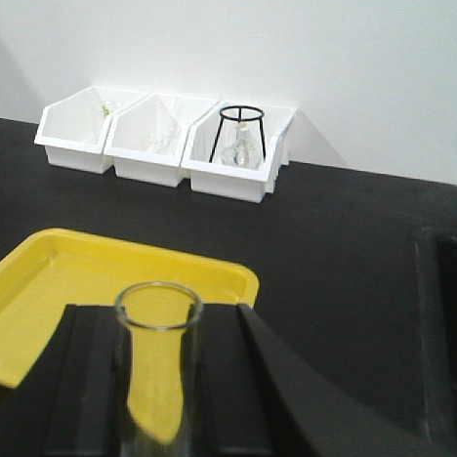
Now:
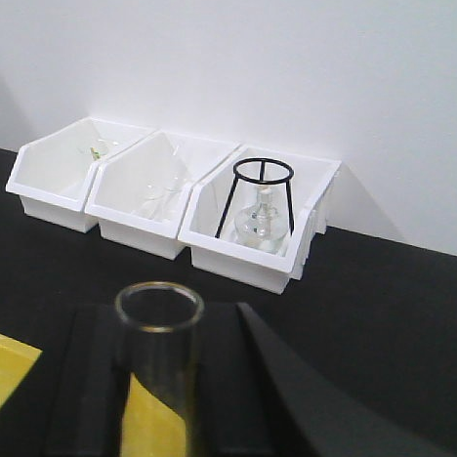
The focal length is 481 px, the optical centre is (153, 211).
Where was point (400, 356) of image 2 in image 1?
[345, 230]
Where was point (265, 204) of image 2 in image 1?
[243, 139]
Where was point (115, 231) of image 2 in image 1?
[129, 169]
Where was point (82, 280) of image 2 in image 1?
[109, 202]
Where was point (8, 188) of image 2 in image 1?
[36, 141]
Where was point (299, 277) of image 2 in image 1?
[272, 191]
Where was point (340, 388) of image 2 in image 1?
[305, 248]
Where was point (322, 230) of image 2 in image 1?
[286, 162]
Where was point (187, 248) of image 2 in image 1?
[186, 178]
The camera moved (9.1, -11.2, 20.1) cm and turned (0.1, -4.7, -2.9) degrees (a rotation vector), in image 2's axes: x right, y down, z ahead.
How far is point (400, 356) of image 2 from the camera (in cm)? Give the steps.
In image 1: (345, 230)
Lens distortion: small
Without the rotation = (345, 230) rotated by (-0.1, 4.7, 2.9) degrees = (391, 243)
Parallax in y = 243 − 356 = -113 px
Pixels from centre = 243 − 211 = 32 px
Depth = (focal length × move down − pixels from centre × move ahead) ÷ parallax = (481 × (-11.2) − 32 × 20.1) ÷ (-113) = (-5387.2 − 643.2) ÷ (-113) = -6030.4 ÷ (-113) = 53.4 cm
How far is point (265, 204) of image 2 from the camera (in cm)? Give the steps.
In image 1: (243, 139)
Lens distortion: small
Without the rotation = (243, 139) rotated by (-0.1, 4.7, 2.9) degrees = (288, 144)
Parallax in y = 144 − 204 = -60 px
Pixels from centre = 144 − 211 = -67 px
Depth = (focal length × move down − pixels from centre × move ahead) ÷ parallax = (481 × (-11.2) − (-67) × 20.1) ÷ (-60) = (-5387.2 − (-1346.7)) ÷ (-60) = -4040.5 ÷ (-60) = 67.3 cm
